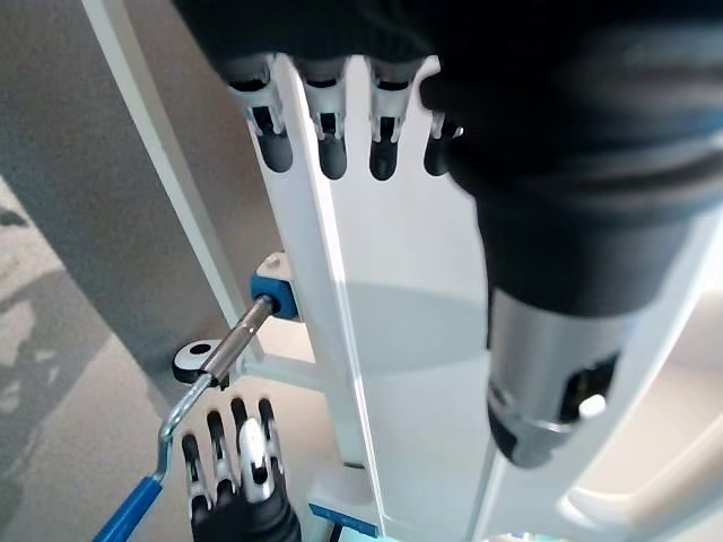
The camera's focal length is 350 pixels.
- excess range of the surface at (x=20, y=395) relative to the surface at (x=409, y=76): 34.5 centimetres.
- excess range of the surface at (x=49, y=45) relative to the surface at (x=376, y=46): 36.7 centimetres.
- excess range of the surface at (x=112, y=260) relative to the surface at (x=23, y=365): 8.8 centimetres.
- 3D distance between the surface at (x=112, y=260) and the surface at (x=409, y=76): 59.4 centimetres.
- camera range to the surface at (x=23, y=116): 42.1 centimetres.
